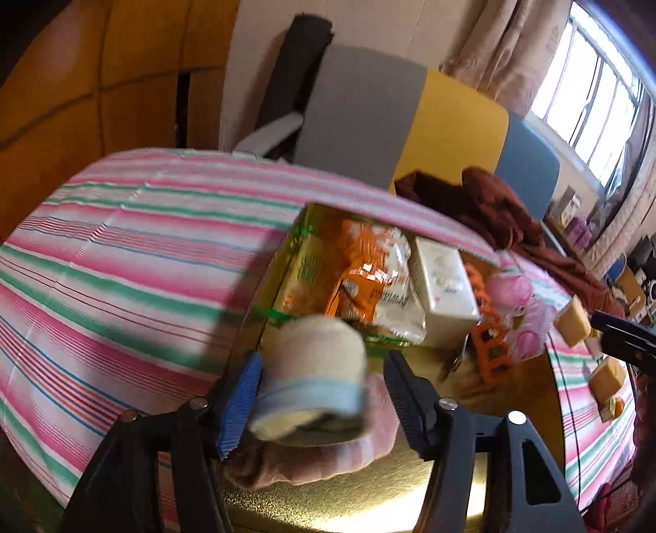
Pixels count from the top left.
Can you estimate how far the point at (275,76) is from the orange-and-white packet at (369,282) in cm?
Answer:
The distance is about 101.4cm.
Can you estimate how far the point at (476,146) is from the pinkish cloth at (328,455) in cm?
Answer:
The distance is about 102.4cm.
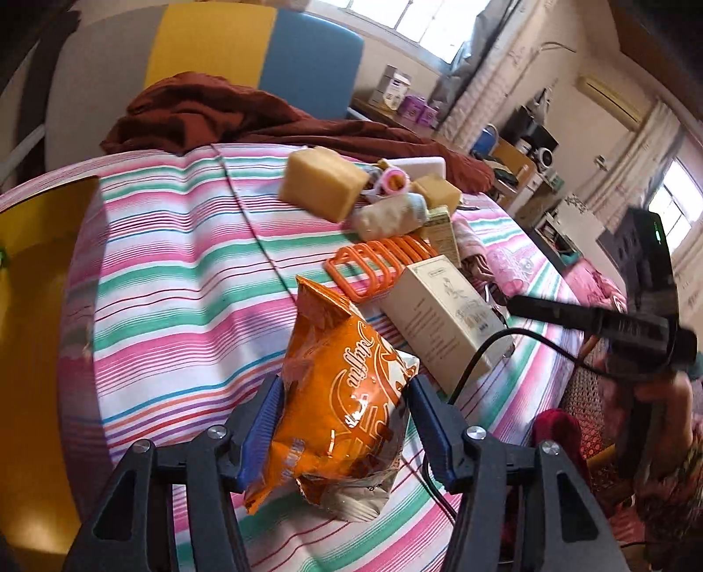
Can you estimate how far the point at (460,149) is from the orange snack bag at (338,396) in cm?
Answer:
The distance is about 173.2cm.
Can you estimate how far the point at (452,360) is from the point at (158,169) in cm?
Answer:
The distance is about 37.6cm.
